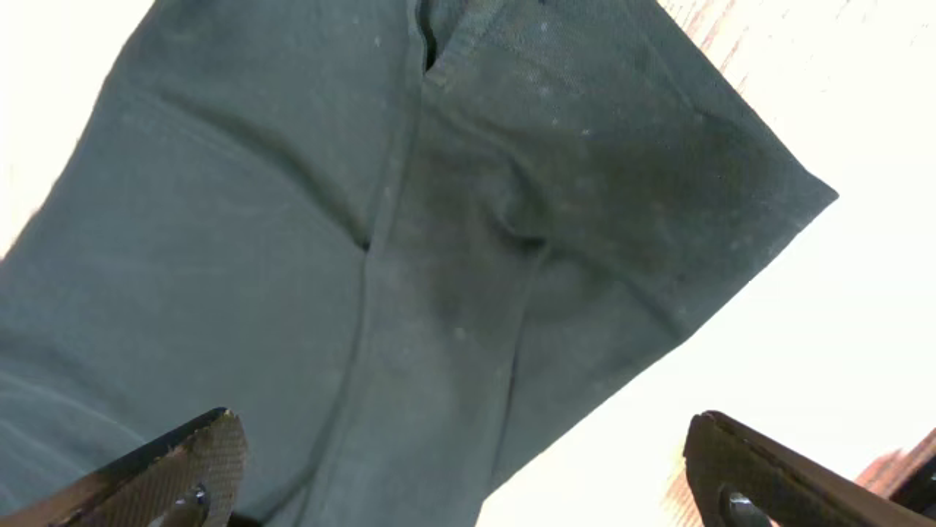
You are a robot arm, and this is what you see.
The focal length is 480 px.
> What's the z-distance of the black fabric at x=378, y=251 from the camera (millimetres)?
about 226 mm
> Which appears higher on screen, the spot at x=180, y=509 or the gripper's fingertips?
the gripper's fingertips
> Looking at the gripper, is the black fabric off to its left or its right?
left
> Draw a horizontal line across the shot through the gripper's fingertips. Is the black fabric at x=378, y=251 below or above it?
above
